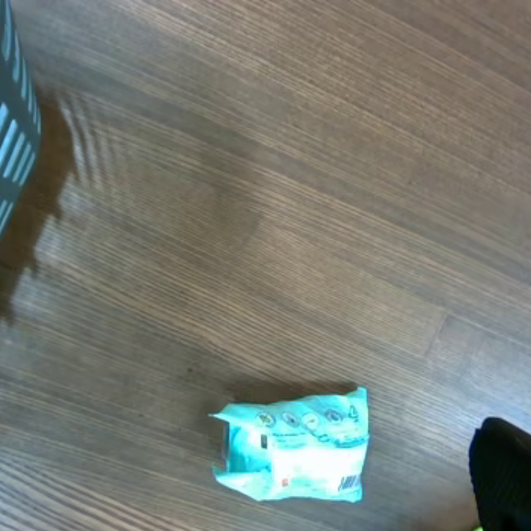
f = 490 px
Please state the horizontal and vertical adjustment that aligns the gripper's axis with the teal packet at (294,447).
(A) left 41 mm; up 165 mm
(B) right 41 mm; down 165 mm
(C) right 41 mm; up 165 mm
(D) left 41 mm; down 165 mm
B
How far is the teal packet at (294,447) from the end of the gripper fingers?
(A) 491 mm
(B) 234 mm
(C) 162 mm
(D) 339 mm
B
